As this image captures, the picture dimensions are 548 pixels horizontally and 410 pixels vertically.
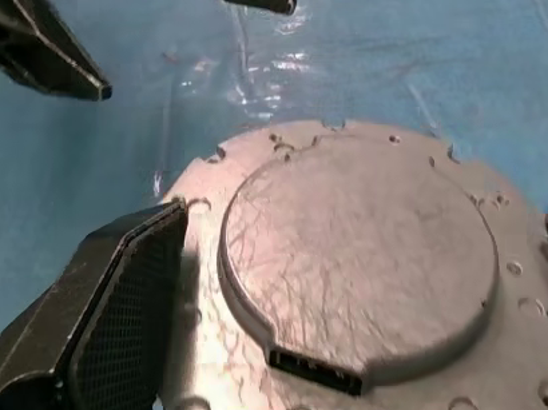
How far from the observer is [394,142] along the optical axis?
0.12m

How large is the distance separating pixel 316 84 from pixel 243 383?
0.15m

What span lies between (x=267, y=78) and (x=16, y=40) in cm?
12.1

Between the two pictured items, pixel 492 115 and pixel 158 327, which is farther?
pixel 492 115

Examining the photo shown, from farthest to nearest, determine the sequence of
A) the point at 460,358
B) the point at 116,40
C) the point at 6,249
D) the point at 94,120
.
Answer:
the point at 116,40, the point at 94,120, the point at 6,249, the point at 460,358

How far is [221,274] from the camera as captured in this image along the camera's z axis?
9.5cm

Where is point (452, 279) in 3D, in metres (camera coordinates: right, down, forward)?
(0.030, 0.013, 0.088)

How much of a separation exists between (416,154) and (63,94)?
79 millimetres

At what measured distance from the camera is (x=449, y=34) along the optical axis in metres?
0.23

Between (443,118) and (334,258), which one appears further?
(443,118)

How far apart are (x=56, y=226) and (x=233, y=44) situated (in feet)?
0.37

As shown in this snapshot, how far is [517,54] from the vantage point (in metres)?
0.21

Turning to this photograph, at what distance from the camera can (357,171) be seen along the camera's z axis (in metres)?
0.11

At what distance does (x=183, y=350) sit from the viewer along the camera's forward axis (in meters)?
0.09

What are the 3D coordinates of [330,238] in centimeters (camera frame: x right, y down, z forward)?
(1.0, 0.6, 9.5)

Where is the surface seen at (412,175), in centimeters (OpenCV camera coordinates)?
(2.8, -0.6, 10.6)

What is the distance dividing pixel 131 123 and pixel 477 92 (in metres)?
0.14

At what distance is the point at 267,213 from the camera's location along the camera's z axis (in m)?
0.10

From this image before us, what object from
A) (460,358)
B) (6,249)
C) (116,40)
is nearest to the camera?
(460,358)

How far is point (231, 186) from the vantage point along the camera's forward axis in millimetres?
111

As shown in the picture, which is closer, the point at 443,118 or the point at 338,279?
the point at 338,279

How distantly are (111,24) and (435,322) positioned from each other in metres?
0.23

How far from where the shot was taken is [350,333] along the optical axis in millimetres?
82
